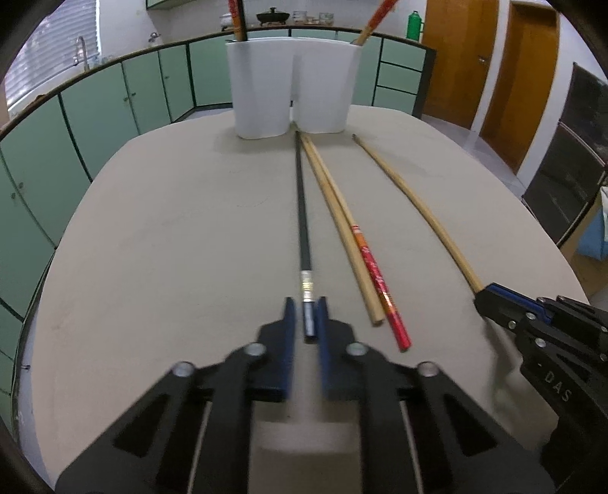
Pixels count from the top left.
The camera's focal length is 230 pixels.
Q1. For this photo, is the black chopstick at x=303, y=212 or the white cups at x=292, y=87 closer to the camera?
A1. The black chopstick

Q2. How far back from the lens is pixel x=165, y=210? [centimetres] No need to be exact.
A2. ~17 centimetres

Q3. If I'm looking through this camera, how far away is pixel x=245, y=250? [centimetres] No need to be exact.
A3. ~15 centimetres

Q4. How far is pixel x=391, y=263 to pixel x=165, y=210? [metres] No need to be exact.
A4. ~0.18 metres

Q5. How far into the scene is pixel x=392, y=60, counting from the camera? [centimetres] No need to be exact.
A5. ~134 centimetres

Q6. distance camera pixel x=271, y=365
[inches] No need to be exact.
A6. ~3 inches

